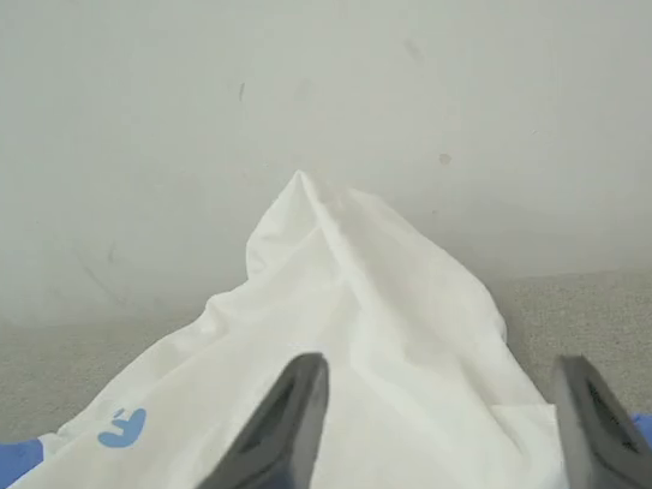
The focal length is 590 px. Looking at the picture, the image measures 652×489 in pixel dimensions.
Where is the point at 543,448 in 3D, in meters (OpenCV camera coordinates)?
(0.078, 0.074, 0.200)

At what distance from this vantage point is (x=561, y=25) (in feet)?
1.335

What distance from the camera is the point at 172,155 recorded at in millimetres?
561

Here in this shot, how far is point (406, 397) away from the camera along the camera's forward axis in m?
0.259

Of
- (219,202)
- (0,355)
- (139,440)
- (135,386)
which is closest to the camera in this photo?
(139,440)

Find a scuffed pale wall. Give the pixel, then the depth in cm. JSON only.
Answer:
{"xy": [40, 47], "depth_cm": 54.4}

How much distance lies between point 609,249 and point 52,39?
489 mm

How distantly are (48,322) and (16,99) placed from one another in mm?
264

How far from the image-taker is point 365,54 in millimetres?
462

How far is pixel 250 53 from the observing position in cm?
49.1

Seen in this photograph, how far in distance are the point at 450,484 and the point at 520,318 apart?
0.136 metres

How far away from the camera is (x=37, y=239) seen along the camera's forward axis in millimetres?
664

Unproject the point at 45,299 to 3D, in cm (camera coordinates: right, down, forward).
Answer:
(-30.1, 6.3, 71.0)

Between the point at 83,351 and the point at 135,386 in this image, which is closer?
the point at 135,386

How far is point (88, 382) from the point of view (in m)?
0.388

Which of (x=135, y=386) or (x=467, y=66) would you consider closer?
(x=135, y=386)

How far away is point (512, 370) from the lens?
9.78 inches

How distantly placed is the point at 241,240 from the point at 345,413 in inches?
13.21
